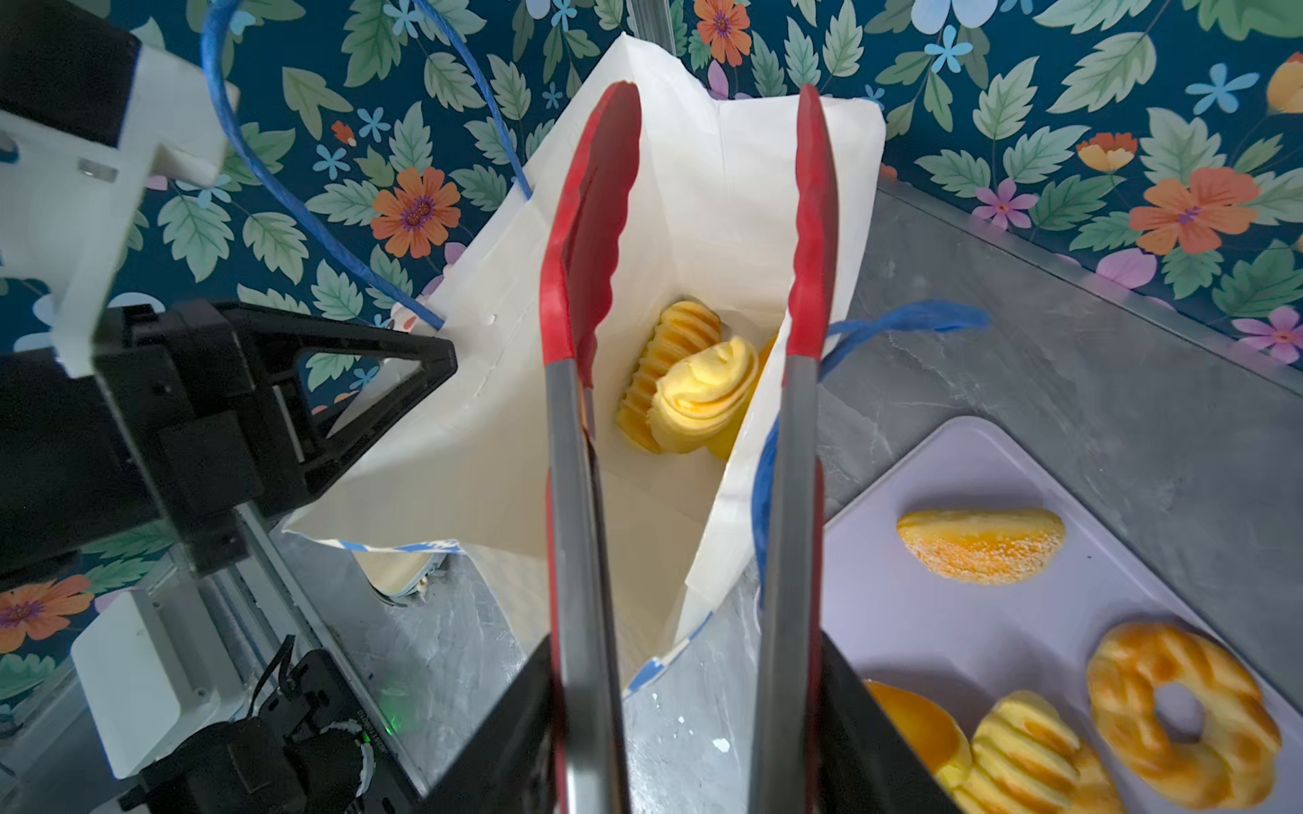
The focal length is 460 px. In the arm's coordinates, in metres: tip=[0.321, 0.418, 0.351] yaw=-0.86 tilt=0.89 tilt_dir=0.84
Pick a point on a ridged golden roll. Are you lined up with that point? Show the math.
Ridged golden roll: at (1025, 775)
Where the gripper would land if it went straight down: (739, 618)
Offset right in the picture ≈ 0.174 m
Offset up in the picture ≈ -0.085 m
Picture right, in the arm's axes = (cos(yaw), sin(yaw)) = (cos(-0.86), sin(-0.86)) = (0.652, -0.758)
Picture up, in the arm's axes = (-sin(yaw), cos(yaw)) = (0.758, 0.652)
Move = offset right × picture right + offset up × picture up = 0.174 × (0.652, -0.758) + (-0.085) × (0.758, 0.652) = (0.049, -0.187) m
New position = tip + move = (0.321, 0.418) + (0.049, -0.187) = (0.370, 0.231) m
Length of the move = √(0.049² + (-0.187)²) = 0.193 m
Lined up (within 0.02 m)? 0.193 ≥ 0.02, so no
